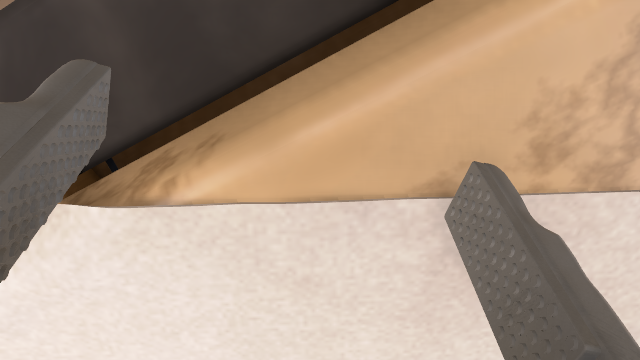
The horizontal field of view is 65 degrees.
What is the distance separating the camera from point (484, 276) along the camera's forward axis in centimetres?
13.0

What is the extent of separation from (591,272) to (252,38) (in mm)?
178

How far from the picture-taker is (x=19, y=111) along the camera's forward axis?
9.9 centimetres

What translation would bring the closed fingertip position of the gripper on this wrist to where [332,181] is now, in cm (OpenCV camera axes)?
(1.2, 0.9, 4.1)

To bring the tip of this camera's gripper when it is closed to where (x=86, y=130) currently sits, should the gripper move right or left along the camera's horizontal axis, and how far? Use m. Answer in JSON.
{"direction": "left", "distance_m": 0.049}

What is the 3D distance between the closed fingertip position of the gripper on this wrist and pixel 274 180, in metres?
0.042

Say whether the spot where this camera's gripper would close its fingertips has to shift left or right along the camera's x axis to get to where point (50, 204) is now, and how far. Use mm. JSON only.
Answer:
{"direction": "left", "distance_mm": 50}

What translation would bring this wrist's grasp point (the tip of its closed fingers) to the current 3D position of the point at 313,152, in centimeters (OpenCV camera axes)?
(0.5, -0.1, 3.4)

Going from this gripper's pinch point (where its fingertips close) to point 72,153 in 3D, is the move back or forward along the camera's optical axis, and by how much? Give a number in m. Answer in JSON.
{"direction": "back", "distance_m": 0.030}

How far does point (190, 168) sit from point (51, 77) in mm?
79

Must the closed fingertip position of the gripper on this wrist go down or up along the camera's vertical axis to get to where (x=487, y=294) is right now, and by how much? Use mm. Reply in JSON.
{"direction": "down", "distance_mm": 38}

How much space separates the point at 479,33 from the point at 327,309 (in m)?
0.130

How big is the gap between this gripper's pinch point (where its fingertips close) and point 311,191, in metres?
0.045

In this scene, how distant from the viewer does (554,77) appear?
168mm

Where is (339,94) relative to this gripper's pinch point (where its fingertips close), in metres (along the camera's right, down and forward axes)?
(0.014, -0.021, 0.031)

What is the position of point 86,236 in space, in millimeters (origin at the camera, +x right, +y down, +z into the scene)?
(-90, 22, 193)

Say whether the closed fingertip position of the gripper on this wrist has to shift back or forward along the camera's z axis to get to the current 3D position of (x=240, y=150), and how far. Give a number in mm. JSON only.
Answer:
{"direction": "forward", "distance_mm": 40}

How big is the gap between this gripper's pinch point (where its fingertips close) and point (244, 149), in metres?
0.044

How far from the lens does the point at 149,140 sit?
43.95 inches

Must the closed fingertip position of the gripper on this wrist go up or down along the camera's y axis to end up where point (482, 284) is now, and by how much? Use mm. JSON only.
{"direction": "down", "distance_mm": 36}
